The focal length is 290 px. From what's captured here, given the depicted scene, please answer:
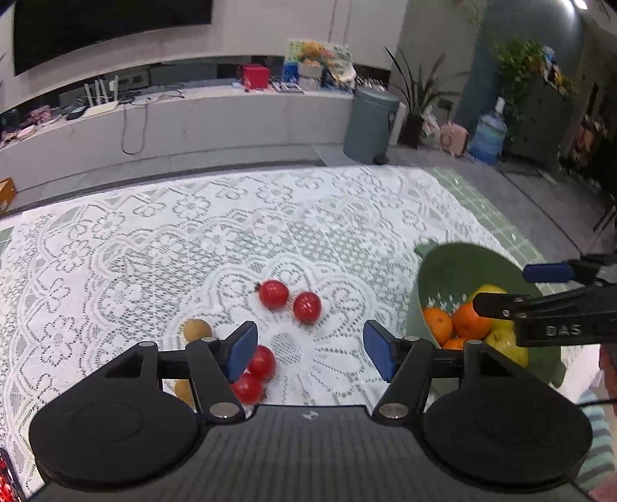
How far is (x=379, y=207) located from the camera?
48.3 centimetres

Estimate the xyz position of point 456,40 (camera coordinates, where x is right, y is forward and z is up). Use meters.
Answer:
(1.104, 1.500, 1.646)

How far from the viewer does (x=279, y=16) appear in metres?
1.187

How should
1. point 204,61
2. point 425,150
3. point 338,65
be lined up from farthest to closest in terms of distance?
1. point 425,150
2. point 338,65
3. point 204,61

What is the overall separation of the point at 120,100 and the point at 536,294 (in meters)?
1.818

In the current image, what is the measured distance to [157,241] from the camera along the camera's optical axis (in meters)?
0.358

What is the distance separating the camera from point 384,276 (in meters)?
0.367

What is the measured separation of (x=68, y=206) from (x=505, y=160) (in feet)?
9.877

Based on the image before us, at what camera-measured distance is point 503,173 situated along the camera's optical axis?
76.37 inches

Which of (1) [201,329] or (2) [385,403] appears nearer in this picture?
(2) [385,403]

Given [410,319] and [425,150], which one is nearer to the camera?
[410,319]

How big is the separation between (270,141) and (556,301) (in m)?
1.594

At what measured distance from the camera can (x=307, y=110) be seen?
1.447m

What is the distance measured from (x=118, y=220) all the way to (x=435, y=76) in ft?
6.816

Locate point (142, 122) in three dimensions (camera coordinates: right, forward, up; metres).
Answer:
(-0.849, 1.155, 0.684)

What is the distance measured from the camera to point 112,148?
3.841ft

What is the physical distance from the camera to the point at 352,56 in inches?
58.88
